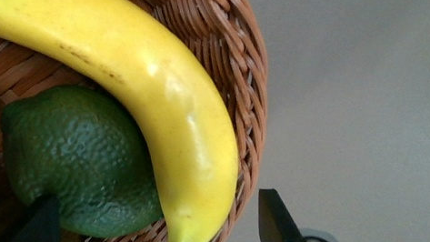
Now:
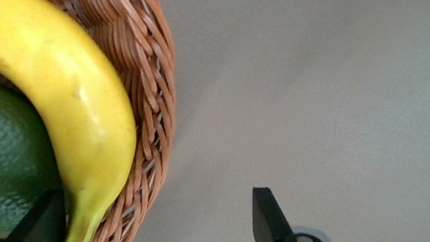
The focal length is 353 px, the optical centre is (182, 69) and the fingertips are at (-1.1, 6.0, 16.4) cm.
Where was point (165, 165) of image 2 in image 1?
[255, 178]
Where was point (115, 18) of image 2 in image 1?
[206, 34]
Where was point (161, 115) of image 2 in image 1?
[251, 128]
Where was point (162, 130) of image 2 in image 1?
[252, 143]
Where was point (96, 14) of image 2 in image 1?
[184, 29]
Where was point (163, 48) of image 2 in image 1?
[256, 62]
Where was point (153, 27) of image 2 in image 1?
[247, 42]
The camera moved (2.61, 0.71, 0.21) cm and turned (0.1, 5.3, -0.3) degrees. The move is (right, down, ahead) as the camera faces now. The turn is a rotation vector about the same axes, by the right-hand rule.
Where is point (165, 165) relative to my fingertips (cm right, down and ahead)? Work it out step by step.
Match in image 1: (255, 178)
Lens distortion: small
Corrected for the turn = (255, 178) rotated by (-0.1, -5.3, 0.3) degrees = (221, 177)
Parallax in x = 221 - 165 = 56 px
Pixels from centre = 221 - 182 = 39 px
Depth = (focal length × move right - pixels from centre × move ahead) / parallax = (353 × 2.61 - 39 × 0.21) / 56 = (921.33 - 8.19) / 56 = 913.14 / 56 = 16.3 cm
Right of the camera = (x - centre x) × depth / focal length = (165 - 182) × 16.3 / 353 = -0.8 cm
Down from the camera = (y - centre y) × depth / focal length = (165 - 69) × 16.3 / 353 = 4.4 cm
From the fingertips = (right, down, depth) - fingertips = (-0.8, 4.4, 16.3) - (-1.1, 6.0, 16.4) = (0.3, -1.6, -0.1) cm
Between the fingers? maybe
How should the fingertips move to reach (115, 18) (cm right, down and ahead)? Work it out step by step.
Match in image 1: (206, 34)
Lens distortion: small
Corrected for the turn = (206, 34) rotated by (-0.1, -5.3, 0.3) degrees = (173, 35)
Parallax in x = 173 - 115 = 58 px
Pixels from centre = 173 - 182 = -9 px
Depth = (focal length × move right - pixels from centre × move ahead) / parallax = (353 × 2.61 - (-9) × 0.21) / 58 = (921.33 - (-1.89)) / 58 = 923.22 / 58 = 15.9 cm
Right of the camera = (x - centre x) × depth / focal length = (115 - 182) × 15.9 / 353 = -3.0 cm
Down from the camera = (y - centre y) × depth / focal length = (18 - 69) × 15.9 / 353 = -2.3 cm
From the fingertips = (right, down, depth) - fingertips = (-3.0, -2.3, 15.9) - (-1.1, 6.0, 16.4) = (-1.9, -8.3, -0.5) cm
Between the fingers? no
